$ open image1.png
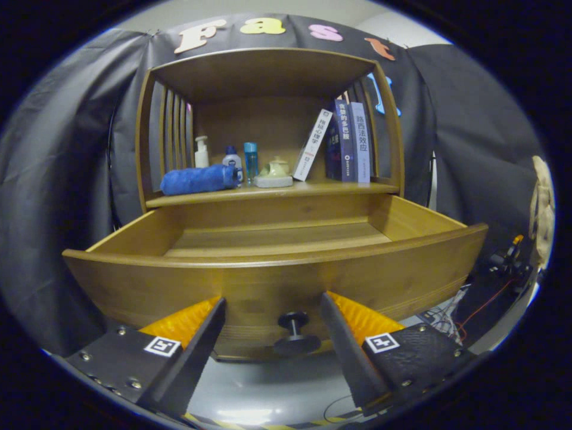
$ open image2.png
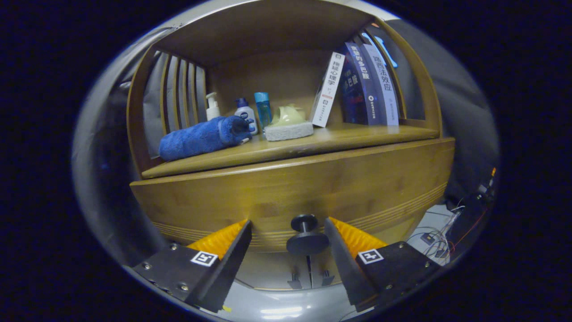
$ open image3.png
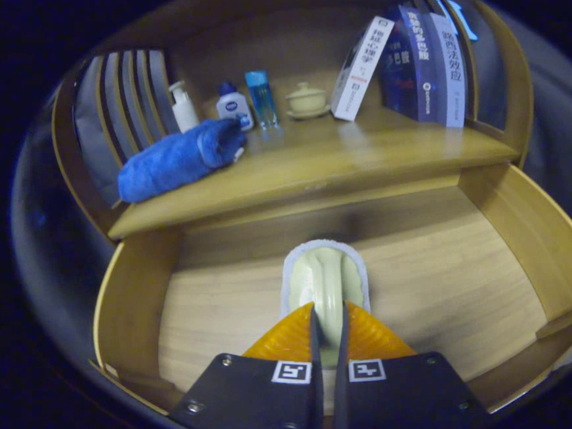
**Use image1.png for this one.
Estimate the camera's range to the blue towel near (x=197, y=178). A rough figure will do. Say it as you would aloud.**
thirty-six centimetres

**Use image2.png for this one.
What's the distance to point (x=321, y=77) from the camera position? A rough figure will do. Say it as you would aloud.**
forty-one centimetres

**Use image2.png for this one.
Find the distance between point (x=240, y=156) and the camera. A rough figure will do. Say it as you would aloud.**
fifteen centimetres

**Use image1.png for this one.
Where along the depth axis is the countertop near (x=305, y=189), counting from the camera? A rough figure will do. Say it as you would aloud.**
thirty-four centimetres

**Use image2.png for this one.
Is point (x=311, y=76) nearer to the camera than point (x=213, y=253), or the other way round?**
point (x=213, y=253)

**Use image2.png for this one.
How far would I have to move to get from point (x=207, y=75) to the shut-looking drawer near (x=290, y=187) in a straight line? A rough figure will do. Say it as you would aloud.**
fifty-eight centimetres

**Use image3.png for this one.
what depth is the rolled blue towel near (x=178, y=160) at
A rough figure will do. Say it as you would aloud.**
twenty-one centimetres

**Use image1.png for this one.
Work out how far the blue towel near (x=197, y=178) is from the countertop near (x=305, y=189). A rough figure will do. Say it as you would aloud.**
twenty-two centimetres

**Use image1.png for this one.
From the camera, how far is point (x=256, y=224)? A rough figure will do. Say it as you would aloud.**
forty-six centimetres

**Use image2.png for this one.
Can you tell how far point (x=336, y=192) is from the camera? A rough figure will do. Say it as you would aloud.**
fourteen centimetres

